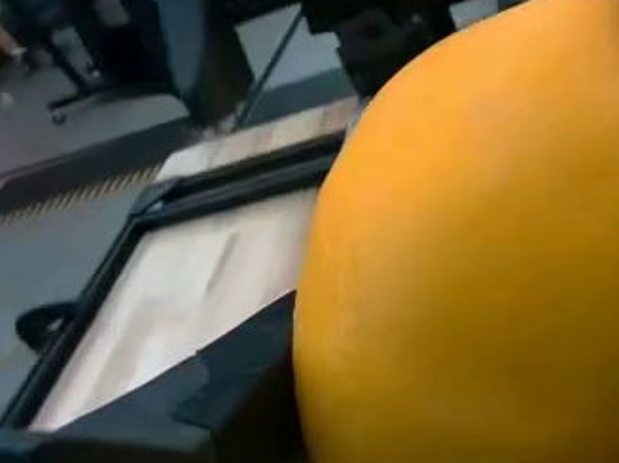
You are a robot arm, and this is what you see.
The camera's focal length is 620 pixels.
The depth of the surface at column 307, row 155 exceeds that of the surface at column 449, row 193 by 66 centimetres.
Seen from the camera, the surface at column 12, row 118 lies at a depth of 508 centimetres.
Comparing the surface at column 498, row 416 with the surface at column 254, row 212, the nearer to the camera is the surface at column 498, row 416.
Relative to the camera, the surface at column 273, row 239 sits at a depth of 65 centimetres.
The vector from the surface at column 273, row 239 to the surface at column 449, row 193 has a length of 59 centimetres.
